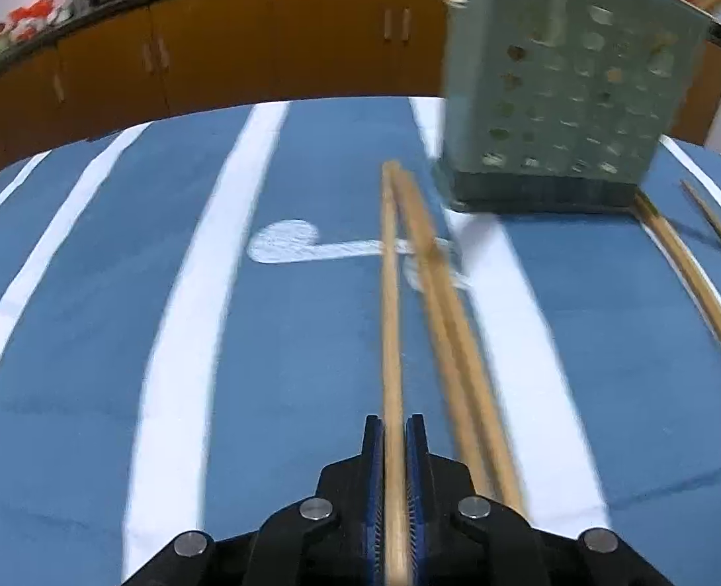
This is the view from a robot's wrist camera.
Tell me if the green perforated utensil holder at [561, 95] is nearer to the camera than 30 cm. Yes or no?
yes
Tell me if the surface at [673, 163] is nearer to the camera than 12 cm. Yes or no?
no
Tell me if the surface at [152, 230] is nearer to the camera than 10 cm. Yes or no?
no
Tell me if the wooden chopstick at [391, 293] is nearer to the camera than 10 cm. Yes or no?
no
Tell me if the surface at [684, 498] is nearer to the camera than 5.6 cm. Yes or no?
no
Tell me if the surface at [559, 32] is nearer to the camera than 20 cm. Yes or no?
yes
